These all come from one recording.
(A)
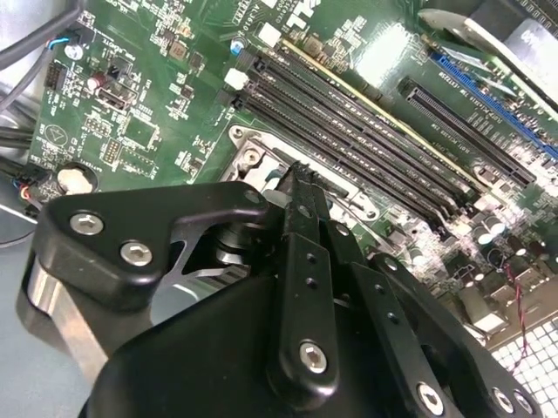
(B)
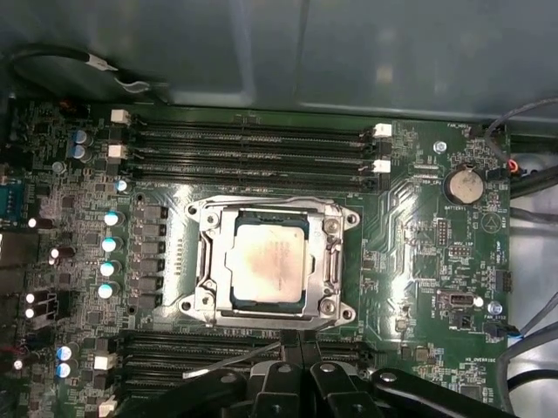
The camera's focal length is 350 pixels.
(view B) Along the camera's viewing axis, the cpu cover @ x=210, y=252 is 7.8 inches out.
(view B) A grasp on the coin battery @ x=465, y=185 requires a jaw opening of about 0.9 inches.
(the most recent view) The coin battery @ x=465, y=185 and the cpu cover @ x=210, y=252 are 6.0 inches apart.
